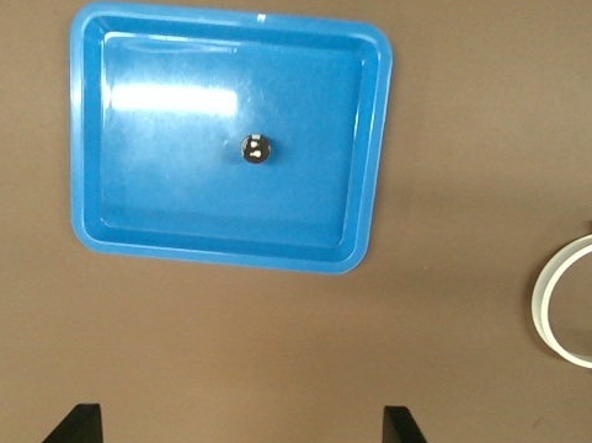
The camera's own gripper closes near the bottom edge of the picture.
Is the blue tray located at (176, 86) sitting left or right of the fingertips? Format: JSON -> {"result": "left"}
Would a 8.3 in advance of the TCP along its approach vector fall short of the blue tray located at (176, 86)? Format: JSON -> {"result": true}
